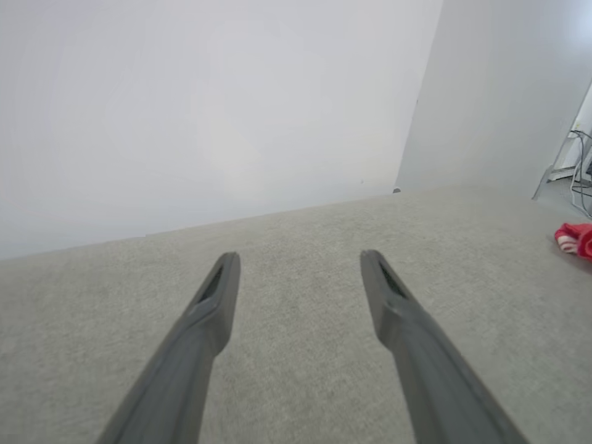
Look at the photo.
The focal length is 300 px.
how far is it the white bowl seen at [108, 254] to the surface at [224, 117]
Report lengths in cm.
not visible

What is the distance between the camera and the surface at [354, 67] in cm?
51.9 centimetres

Which has the larger depth value, the surface at [103, 286] or the white wall seen at [155, 111]?
the white wall seen at [155, 111]

